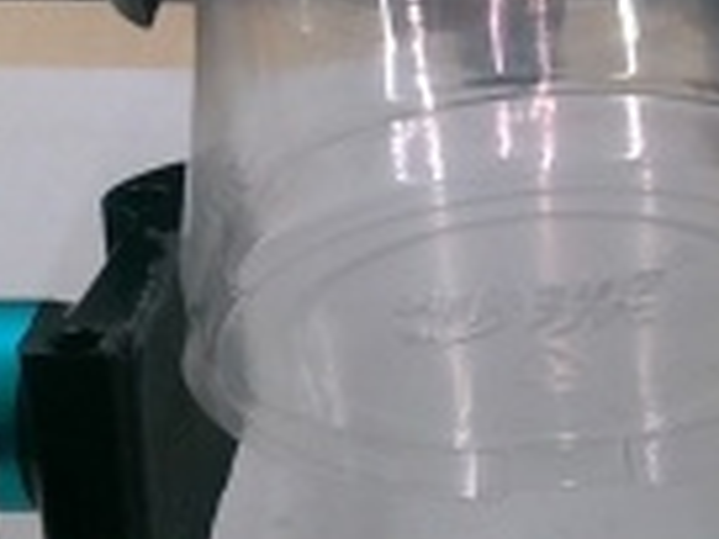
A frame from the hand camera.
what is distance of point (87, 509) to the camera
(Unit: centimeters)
Approximately 8.6 cm.

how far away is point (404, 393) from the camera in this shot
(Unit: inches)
Approximately 3.8 in.

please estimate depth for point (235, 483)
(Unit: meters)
Approximately 0.348 m.

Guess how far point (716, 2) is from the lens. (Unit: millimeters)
Approximately 80 mm.

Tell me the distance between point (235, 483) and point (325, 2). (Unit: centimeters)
Approximately 27.8 cm.

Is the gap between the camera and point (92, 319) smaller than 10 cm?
Yes.

